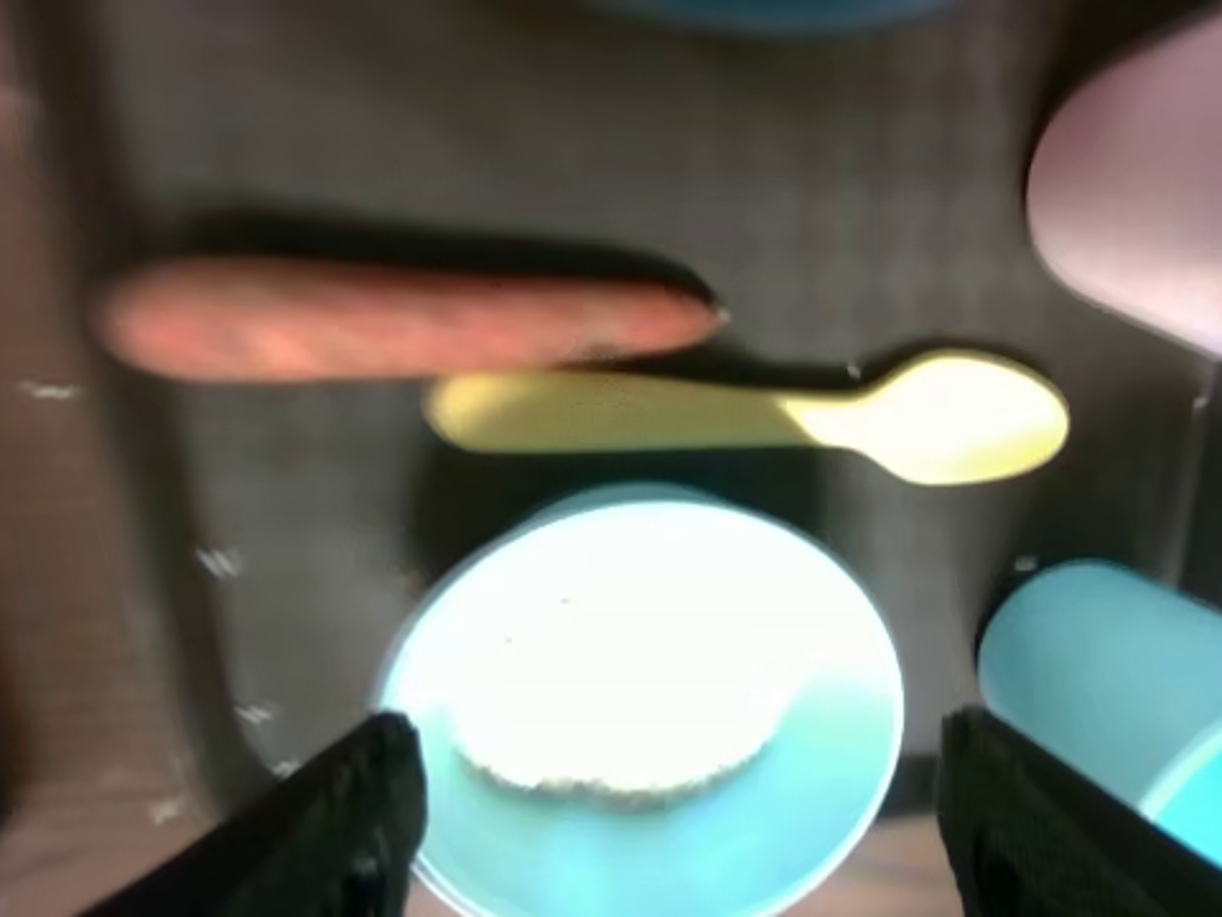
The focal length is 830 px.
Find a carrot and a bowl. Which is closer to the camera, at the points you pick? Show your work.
Carrot: at (210, 319), depth ≈ 16.6 cm
Bowl: at (729, 849), depth ≈ 21.8 cm
Comparison: 16.6 < 21.8
Closer to the camera: carrot
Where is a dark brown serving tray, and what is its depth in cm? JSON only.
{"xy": [530, 136], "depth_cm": 18.9}
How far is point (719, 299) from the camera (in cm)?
20.5
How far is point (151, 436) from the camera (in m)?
0.198
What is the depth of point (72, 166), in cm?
17.8
